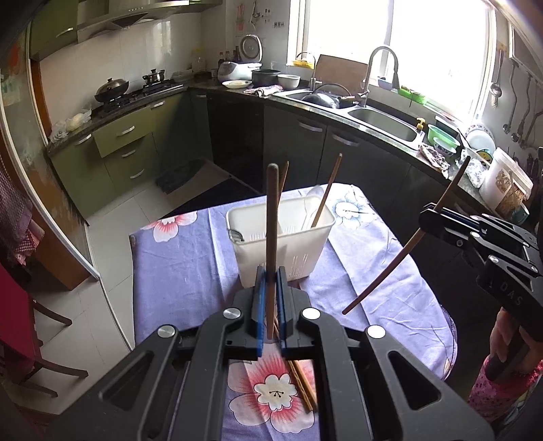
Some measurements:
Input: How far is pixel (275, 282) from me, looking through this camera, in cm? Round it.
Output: 12 cm.
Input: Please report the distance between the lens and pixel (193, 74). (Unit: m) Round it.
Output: 1.69 m.
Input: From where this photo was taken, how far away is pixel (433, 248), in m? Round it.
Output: 0.75 m.
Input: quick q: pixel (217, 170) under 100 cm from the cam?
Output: No.
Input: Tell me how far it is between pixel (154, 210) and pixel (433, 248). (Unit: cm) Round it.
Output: 187 cm.
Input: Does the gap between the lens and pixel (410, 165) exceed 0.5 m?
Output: Yes.
